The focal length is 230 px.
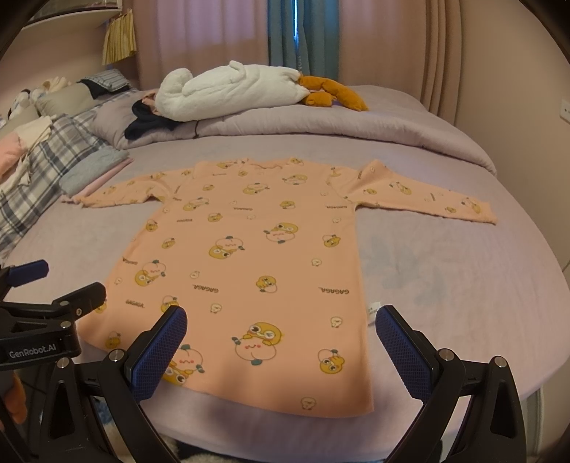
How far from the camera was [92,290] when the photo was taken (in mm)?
115

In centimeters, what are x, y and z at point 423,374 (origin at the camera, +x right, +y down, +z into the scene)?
(5.1, 5.2, 6.0)

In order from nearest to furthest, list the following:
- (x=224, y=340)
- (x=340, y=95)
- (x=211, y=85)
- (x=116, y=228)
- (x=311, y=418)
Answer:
1. (x=311, y=418)
2. (x=224, y=340)
3. (x=116, y=228)
4. (x=211, y=85)
5. (x=340, y=95)

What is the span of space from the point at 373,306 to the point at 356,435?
0.464 feet

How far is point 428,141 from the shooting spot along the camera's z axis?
0.55m

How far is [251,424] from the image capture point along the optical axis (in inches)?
5.93

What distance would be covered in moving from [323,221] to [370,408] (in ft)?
0.85

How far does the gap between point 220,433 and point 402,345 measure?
18.4cm

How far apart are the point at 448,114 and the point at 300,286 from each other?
143.5cm

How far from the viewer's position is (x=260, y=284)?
0.26m

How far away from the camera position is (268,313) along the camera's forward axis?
0.23 m

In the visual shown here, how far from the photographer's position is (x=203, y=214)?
1.215 ft

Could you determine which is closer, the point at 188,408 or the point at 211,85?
the point at 188,408

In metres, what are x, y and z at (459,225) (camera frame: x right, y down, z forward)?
(0.311, -0.016, 0.321)

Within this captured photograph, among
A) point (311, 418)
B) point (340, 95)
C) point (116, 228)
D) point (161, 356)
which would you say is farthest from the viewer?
point (340, 95)

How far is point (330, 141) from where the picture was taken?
599 millimetres

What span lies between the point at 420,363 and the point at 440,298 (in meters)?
0.22

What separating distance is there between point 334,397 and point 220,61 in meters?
1.40

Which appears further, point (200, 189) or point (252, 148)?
point (252, 148)

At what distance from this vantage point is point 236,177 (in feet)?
1.50

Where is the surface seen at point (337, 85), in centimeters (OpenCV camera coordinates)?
(19.0, -53.9, 70.2)

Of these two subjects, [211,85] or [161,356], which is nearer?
[161,356]

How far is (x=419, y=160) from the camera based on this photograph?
509 millimetres
